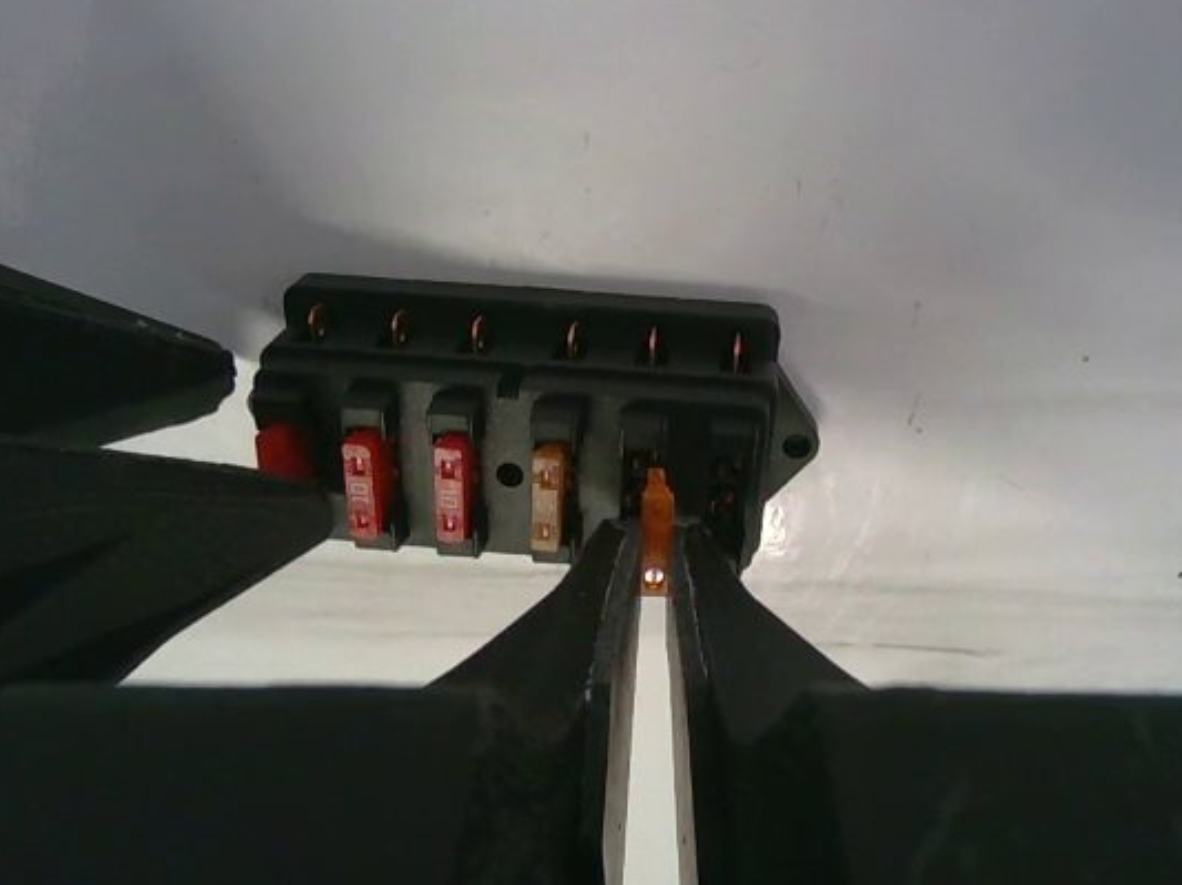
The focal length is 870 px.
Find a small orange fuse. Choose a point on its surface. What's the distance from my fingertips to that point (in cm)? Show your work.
Where the fingertips would meet: at (636, 541), depth ≈ 14.9 cm
Small orange fuse: at (655, 495), depth ≈ 14.4 cm
Ahead = object depth − fingertip depth = 14.4 − 14.9 = -0.5 cm
Right of the fingertips ≈ 0.3 cm
Down from the fingertips ≈ -0.8 cm
Distance = √(ahead² + right² + down²) = √((-0.5)² + 0.3² + (-0.8)²) = 1.0 cm
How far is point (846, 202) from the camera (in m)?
0.160
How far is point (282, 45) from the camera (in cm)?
15.2
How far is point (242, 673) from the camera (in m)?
0.222
